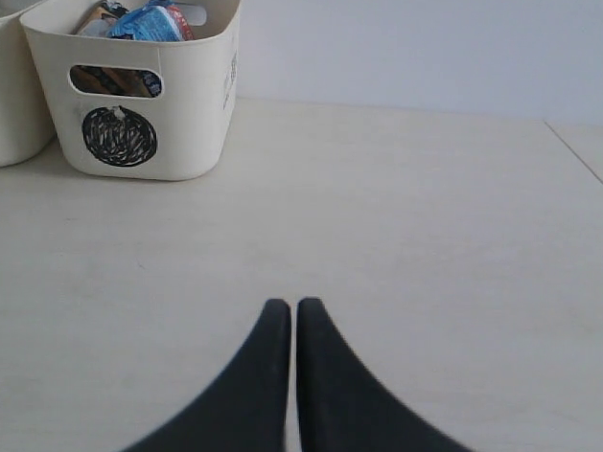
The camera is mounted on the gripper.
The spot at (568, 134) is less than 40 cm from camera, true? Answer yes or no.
No.
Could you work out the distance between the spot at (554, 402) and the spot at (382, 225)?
19.5 cm.
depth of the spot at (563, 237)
44.9 cm.
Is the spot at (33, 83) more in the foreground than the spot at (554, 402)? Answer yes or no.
No.
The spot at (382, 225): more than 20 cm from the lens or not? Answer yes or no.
Yes.
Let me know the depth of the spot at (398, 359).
32.7 cm.
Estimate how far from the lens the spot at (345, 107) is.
65.5 cm.
